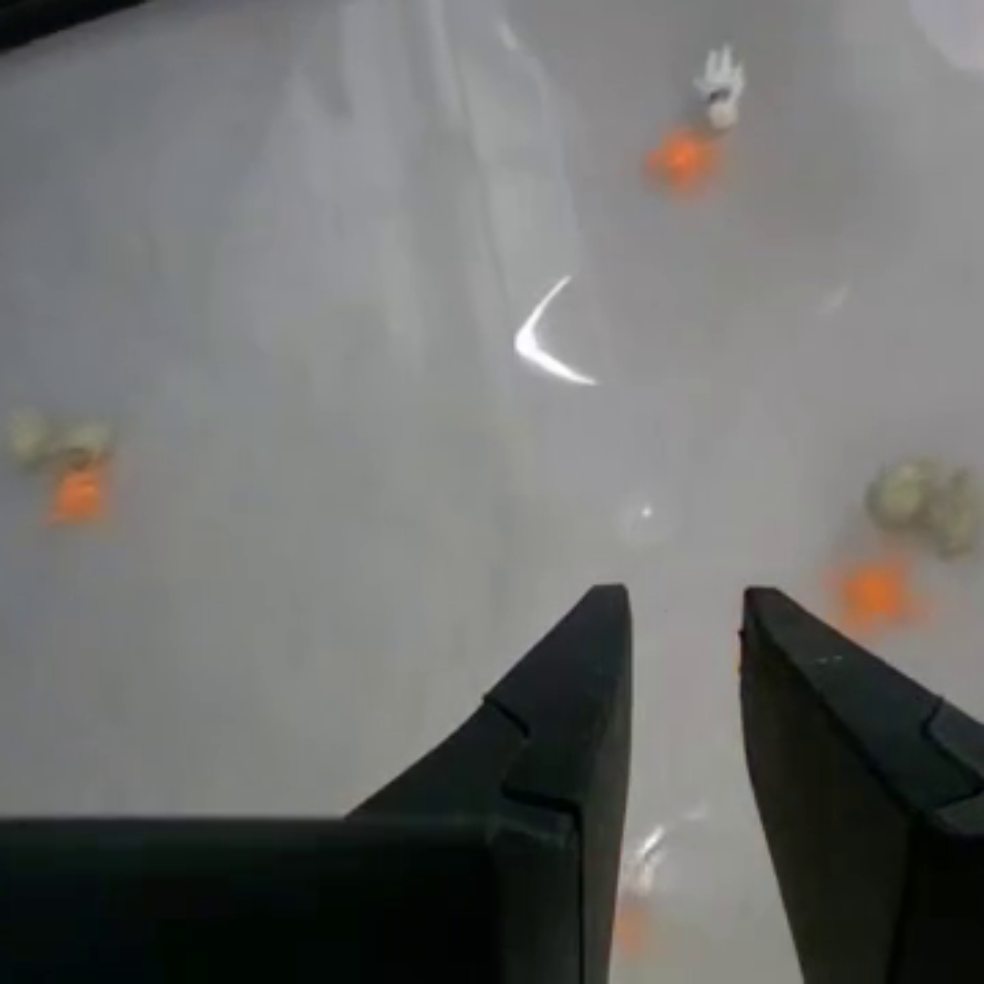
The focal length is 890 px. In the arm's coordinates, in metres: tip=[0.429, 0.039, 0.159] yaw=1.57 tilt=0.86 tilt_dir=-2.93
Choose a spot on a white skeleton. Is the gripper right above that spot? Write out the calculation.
White skeleton: at (722, 72)
Spot straight below the gripper: (793, 805)
Gap right in the picture ≈ -0.002 m
Gap up in the picture ≈ 0.269 m
Picture right, in the arm's axes = (cos(yaw), sin(yaw)) = (cos(1.57), sin(1.57)) = (0.001, 1.000)
Picture up, in the arm's axes = (-sin(yaw), cos(yaw)) = (-1.000, 0.001)
Move = gap right × picture right + gap up × picture up = -0.002 × (0.001, 1.000) + 0.269 × (-1.000, 0.001) = (-0.269, -0.002) m
New position = tip + move = (0.429, 0.039) + (-0.269, -0.002) = (0.160, 0.037) m
Length of the move = √((-0.269)² + (-0.002)²) = 0.269 m
Lined up (within 0.02 m)? 0.269 ≥ 0.02, so no
